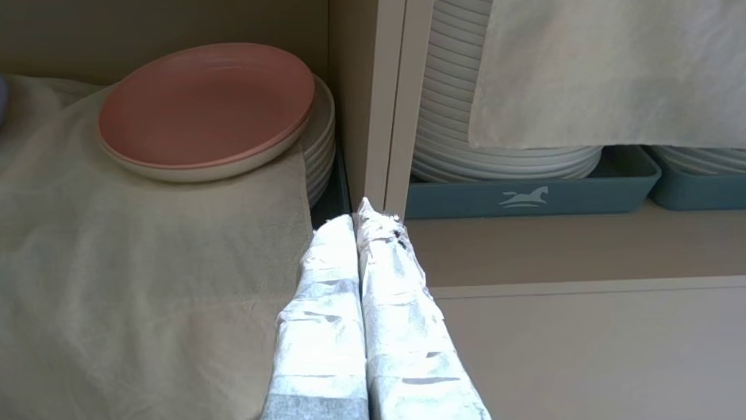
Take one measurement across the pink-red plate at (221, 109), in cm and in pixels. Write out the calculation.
Real size ≈ 18.0 cm
Edges: (100, 134), (314, 91)
Apparent size = √((314 - 100)² + (134 - 91)²) = 218 px
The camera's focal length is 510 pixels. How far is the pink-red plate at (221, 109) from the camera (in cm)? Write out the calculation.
Distance from the camera = focal length · real size / apparent size = 510 · 18.0 / 218 = 42.1 cm
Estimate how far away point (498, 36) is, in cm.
36.7
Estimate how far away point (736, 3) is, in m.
0.350
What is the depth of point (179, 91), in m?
0.485
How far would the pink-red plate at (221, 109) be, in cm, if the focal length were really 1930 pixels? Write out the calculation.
Distance from the camera = focal length · real size / apparent size = 1930 · 18.0 / 218 = 159.4 cm
